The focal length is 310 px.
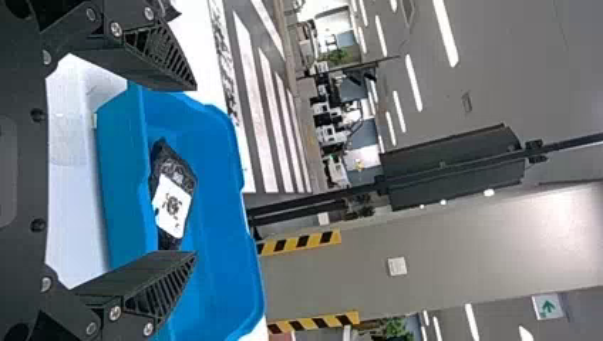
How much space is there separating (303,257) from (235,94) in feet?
5.722

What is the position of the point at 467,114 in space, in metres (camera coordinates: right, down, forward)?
(2.241, -0.764, 4.285)

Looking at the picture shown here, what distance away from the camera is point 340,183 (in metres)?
9.973

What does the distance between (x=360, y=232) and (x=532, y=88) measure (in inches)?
80.76

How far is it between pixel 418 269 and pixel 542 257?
84.5 cm

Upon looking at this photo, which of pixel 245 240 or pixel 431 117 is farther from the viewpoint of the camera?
pixel 431 117

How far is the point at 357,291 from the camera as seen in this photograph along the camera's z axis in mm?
2343

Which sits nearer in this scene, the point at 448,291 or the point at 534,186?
the point at 448,291

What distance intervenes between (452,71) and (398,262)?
336.8 cm

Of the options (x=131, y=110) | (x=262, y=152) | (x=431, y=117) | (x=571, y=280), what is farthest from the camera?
(x=431, y=117)

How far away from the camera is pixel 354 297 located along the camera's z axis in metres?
2.343

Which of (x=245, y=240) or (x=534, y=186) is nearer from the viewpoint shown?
(x=245, y=240)

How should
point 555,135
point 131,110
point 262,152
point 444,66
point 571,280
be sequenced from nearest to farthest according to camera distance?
point 131,110 < point 571,280 < point 555,135 < point 262,152 < point 444,66

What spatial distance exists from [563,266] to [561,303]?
1.155 metres

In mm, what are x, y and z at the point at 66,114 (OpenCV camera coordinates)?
(-234, -53, 298)

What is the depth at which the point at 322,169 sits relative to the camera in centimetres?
779.2

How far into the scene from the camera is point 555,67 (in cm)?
242.1

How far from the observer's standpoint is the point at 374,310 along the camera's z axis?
7.589 feet

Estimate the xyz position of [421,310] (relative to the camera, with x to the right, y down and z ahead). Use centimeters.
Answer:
(84.9, 104.4, 226.2)

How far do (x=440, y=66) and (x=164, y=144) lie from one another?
17.681 feet

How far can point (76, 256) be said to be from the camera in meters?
0.278

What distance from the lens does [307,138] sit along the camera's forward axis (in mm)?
7559

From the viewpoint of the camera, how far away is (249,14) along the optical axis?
14.438 ft
